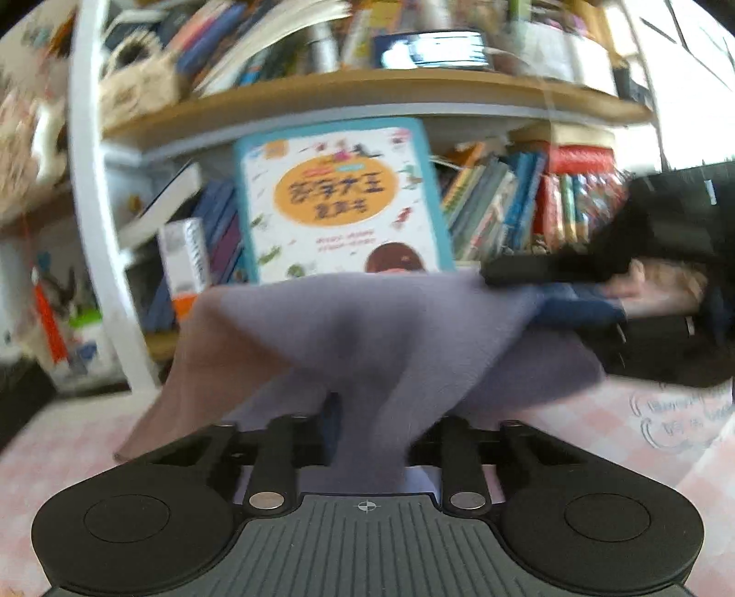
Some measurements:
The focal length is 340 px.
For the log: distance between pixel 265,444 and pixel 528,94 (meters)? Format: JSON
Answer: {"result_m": 0.552}
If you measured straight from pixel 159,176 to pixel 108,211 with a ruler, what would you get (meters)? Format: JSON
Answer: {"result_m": 0.262}
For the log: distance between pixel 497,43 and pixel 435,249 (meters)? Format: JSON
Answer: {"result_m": 0.335}
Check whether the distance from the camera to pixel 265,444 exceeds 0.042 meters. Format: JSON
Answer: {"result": true}
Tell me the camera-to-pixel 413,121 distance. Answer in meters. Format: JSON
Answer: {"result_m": 0.400}
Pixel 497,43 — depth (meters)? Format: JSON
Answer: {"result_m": 0.352}
